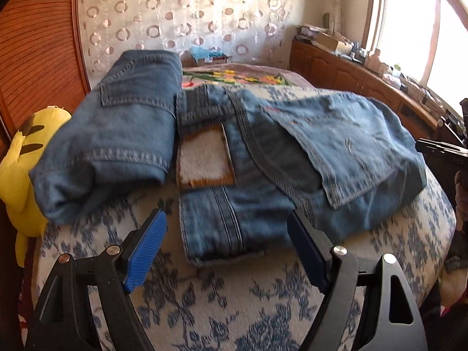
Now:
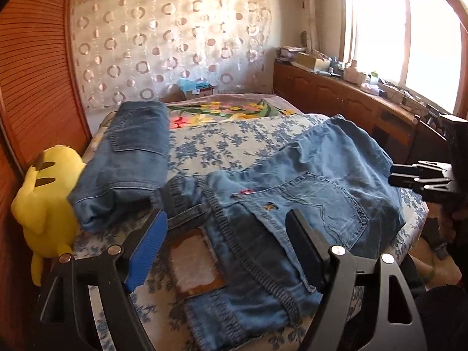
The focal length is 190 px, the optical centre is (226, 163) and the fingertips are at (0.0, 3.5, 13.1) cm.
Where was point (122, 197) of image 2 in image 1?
[104, 173]
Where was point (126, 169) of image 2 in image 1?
[113, 131]
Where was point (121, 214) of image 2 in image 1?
[104, 199]
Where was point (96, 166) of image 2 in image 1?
[74, 126]
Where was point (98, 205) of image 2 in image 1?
[68, 184]
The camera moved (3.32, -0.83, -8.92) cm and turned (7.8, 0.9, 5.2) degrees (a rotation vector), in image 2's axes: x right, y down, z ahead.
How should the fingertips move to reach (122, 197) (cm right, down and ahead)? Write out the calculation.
In image 1: (104, 173)
Lens distortion: significant, but it mostly cancels in the depth
With the camera's turn undone = (104, 173) rotated by (-7.8, -0.9, -5.2) degrees = (100, 211)
Disparity in x = 100 - 122 = -22 px
Pixels from centre = 100 - 226 = -126 px
Depth = (focal length · move right - pixels from centre · move ahead) / disparity = (190 · 3.32 - (-126) · (-8.92)) / (-22) = (630.8 - 1123.92) / (-22) = -493.12 / (-22) = 22.4 cm
Right of the camera ≈ -13.8 cm
Down from the camera ≈ 4.4 cm
Offset = (right, down, depth) - fingertips = (-13.8, 4.4, 22.4) - (0.0, 3.5, 13.1) = (-13.8, 0.9, 9.3) cm
Between the fingers? no
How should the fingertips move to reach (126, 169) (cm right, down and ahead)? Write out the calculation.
In image 1: (113, 131)
Lens distortion: significant, but it mostly cancels in the depth
With the camera's turn undone = (113, 131) rotated by (-7.8, -0.9, -5.2) degrees = (109, 167)
Disparity in x = 109 - 126 = -17 px
Pixels from centre = 109 - 226 = -117 px
Depth = (focal length · move right - pixels from centre · move ahead) / disparity = (190 · 3.32 - (-117) · (-8.92)) / (-17) = (630.8 - 1043.64) / (-17) = -412.84 / (-17) = 24.3 cm
Right of the camera ≈ -14.2 cm
Down from the camera ≈ 0.9 cm
Offset = (right, down, depth) - fingertips = (-14.2, 0.9, 24.3) - (0.0, 3.5, 13.1) = (-14.2, -2.6, 11.2) cm
Between the fingers? no
